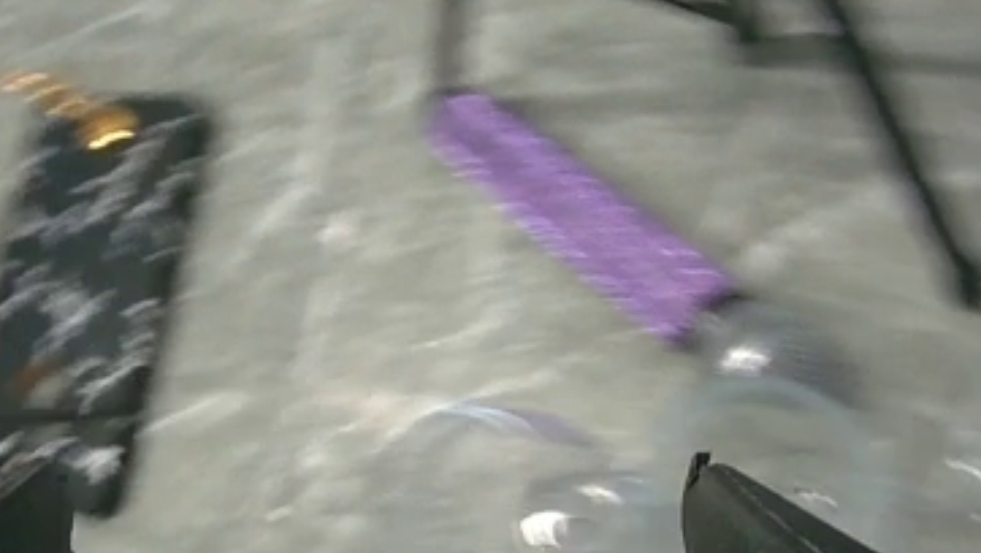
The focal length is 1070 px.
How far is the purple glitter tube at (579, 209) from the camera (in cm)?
51.7
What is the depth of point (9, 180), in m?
0.735
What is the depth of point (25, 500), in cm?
13.1
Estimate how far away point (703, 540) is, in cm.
13.8
